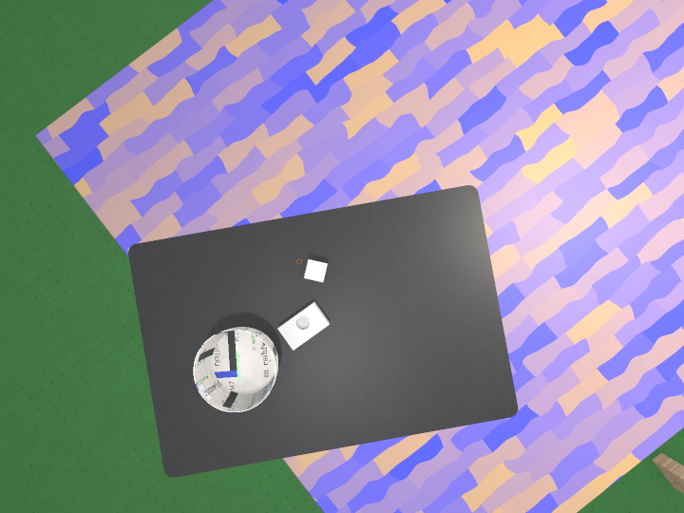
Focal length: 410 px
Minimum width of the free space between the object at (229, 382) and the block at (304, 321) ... 1.9 cm
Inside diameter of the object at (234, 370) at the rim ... 12.2 cm
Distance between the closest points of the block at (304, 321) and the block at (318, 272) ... 3.5 cm
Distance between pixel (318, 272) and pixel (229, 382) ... 23.7 cm
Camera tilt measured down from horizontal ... 89°
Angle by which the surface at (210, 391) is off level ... 85°
